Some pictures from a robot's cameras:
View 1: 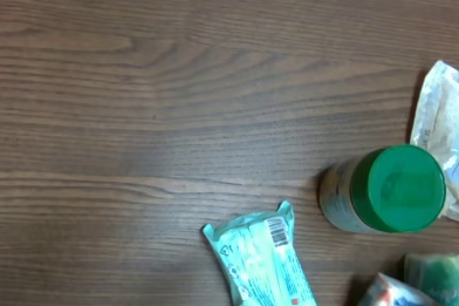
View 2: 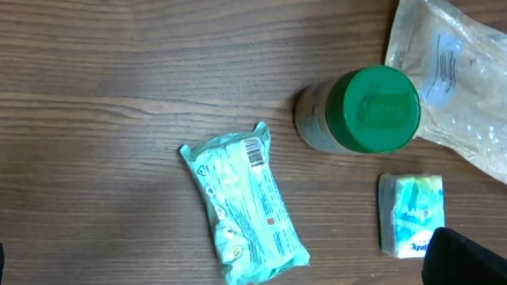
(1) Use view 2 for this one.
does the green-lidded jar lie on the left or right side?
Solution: Right.
